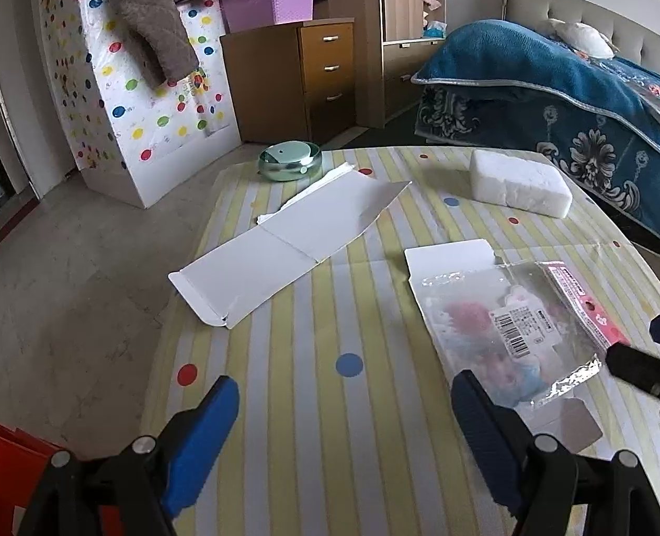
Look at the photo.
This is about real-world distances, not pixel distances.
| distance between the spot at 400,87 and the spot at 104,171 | 61 in. |
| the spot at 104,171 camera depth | 47 in. |
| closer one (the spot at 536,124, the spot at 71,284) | The spot at 536,124. |
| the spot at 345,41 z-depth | 47 in. |
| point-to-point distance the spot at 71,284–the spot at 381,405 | 50 in. |
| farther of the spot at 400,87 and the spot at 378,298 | The spot at 400,87. |
